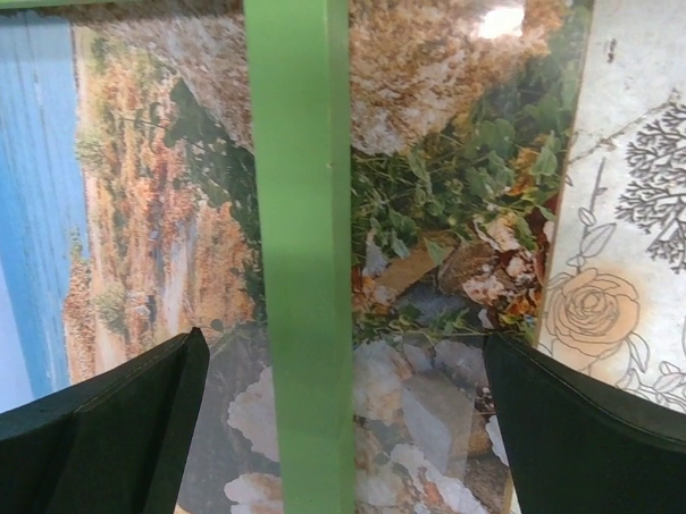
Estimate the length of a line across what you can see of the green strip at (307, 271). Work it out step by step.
True size: about 2.3 cm
Endpoints: (265, 273), (349, 271)
Size in the image = sqrt((349 - 265)^2 + (273 - 271)^2) = 84 px
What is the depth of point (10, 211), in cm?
18.1
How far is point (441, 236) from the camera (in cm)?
14.5
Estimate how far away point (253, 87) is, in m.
0.119
